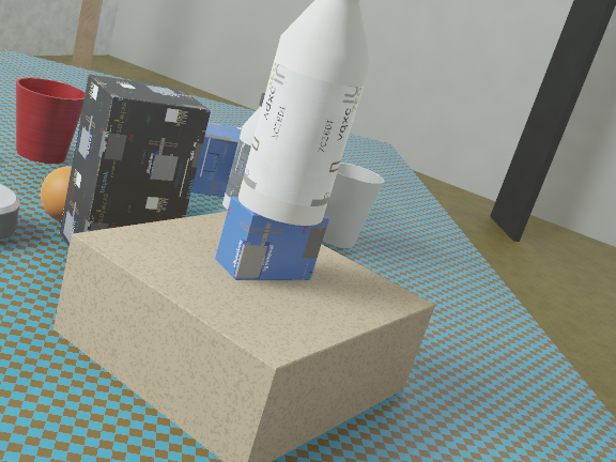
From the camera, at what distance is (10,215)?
71.4cm

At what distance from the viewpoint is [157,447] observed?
0.51 metres

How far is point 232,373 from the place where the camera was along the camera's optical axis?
0.51 metres

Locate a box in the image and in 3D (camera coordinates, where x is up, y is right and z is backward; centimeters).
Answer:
(133, 155), at (6.6, -15.3, -70.3)

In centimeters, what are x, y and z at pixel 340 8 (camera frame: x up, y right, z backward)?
(14.7, 2.1, -53.9)

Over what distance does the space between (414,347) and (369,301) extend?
0.07m

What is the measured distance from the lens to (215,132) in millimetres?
1006

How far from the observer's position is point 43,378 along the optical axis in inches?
21.55

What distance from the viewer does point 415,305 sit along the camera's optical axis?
64.1cm

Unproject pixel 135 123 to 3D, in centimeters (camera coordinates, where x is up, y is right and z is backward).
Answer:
(9.2, -14.8, -69.1)

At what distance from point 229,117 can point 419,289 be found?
25.41 inches

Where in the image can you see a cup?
[350,203]

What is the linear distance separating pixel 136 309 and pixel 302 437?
14.5cm

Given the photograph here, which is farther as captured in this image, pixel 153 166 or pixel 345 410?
pixel 153 166

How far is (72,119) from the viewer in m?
0.94

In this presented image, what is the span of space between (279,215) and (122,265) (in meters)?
0.12

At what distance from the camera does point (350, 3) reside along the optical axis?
0.54 m

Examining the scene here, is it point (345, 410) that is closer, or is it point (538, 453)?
point (345, 410)

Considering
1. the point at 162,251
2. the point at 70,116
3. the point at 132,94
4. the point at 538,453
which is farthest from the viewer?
the point at 70,116
